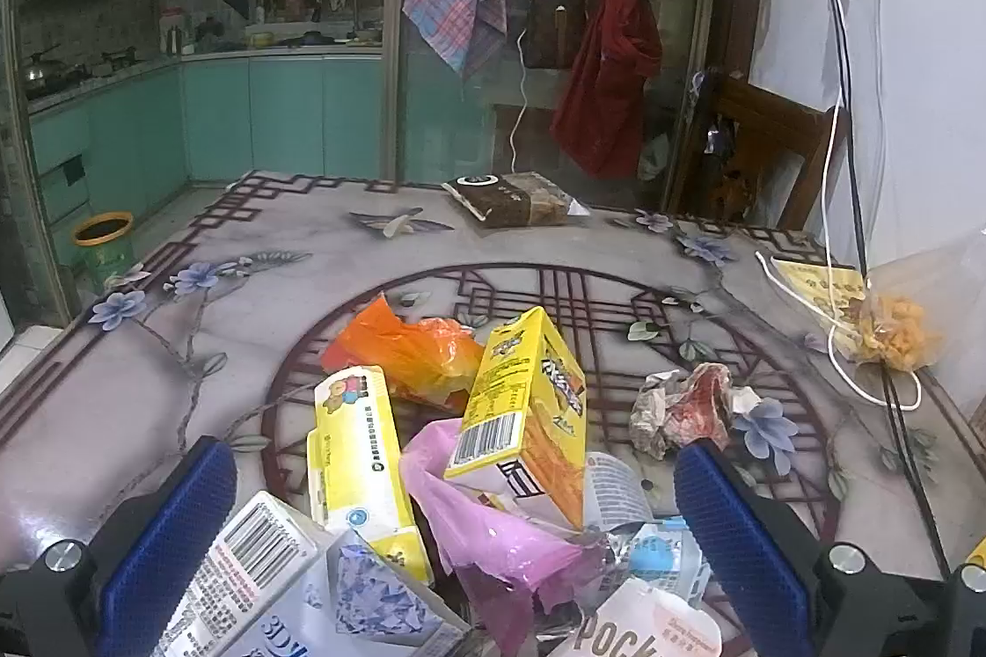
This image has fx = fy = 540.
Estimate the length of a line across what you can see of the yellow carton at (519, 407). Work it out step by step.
True span ≈ 5.9 cm
Opposite edges: (470, 392), (585, 428)
Span in the image = √((585 - 470)² + (428 - 392)²) = 121 px
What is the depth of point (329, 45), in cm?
258.4
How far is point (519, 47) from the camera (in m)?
1.06
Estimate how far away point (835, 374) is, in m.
0.42
